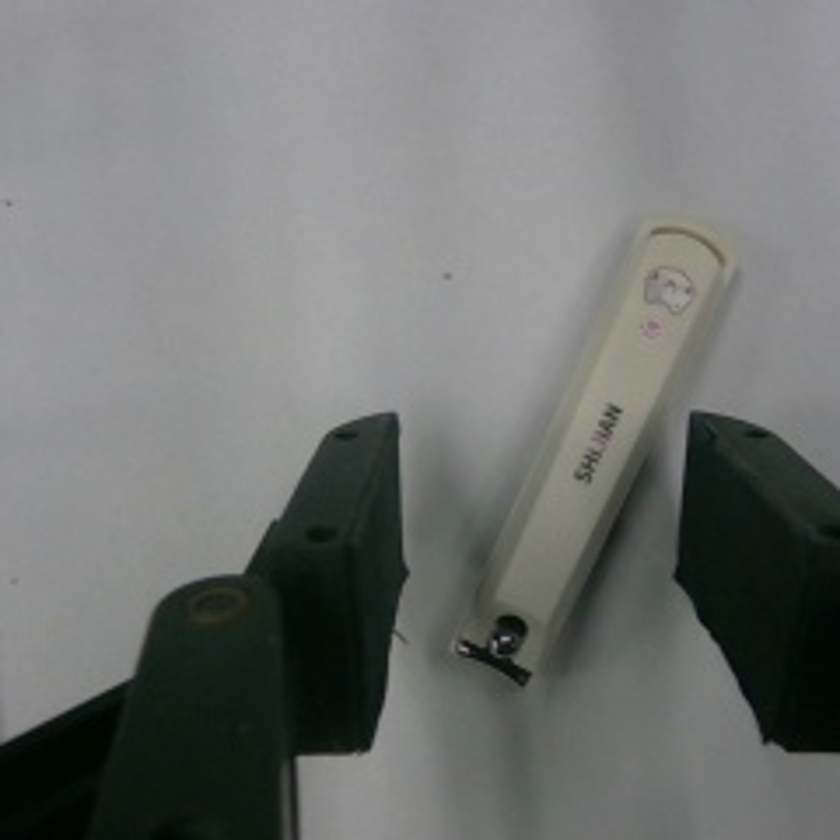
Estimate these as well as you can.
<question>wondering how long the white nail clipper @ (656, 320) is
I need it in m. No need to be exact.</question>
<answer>Probably 0.07 m.</answer>
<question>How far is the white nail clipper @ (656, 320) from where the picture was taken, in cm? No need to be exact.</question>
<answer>The depth is 11 cm.</answer>
